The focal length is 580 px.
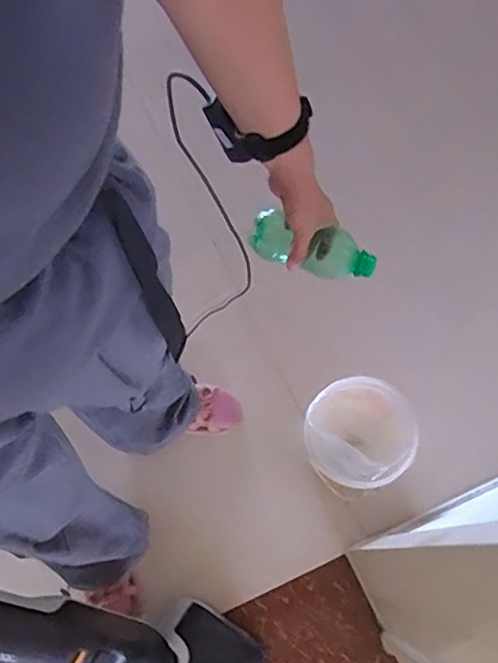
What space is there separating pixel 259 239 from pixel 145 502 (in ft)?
2.38

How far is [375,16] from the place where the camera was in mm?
2004

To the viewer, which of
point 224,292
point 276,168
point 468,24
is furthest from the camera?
point 468,24

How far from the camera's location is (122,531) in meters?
1.00

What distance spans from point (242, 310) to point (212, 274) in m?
0.13

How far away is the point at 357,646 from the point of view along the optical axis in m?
1.13

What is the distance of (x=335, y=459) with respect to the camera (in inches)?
43.02

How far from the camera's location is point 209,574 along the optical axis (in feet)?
3.89

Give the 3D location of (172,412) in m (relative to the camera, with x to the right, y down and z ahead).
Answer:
(-0.154, 0.165, 1.156)

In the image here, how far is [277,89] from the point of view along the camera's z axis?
1.722 ft

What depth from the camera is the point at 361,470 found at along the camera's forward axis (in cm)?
109.8

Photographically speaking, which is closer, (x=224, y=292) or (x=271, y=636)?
(x=271, y=636)

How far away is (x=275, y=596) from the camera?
1175mm

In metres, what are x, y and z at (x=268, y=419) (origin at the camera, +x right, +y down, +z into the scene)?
(0.044, 0.208, 1.347)

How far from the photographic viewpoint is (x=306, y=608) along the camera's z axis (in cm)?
116.8

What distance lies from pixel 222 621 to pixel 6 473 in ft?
2.29

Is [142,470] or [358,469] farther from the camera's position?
[142,470]

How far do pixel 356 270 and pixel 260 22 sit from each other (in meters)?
0.32

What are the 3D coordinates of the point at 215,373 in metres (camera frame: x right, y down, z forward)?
(-0.080, 0.102, 1.367)

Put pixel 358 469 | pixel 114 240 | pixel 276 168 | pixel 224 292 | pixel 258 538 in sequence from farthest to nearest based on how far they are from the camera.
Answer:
pixel 224 292, pixel 258 538, pixel 358 469, pixel 276 168, pixel 114 240

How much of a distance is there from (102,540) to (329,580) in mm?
514
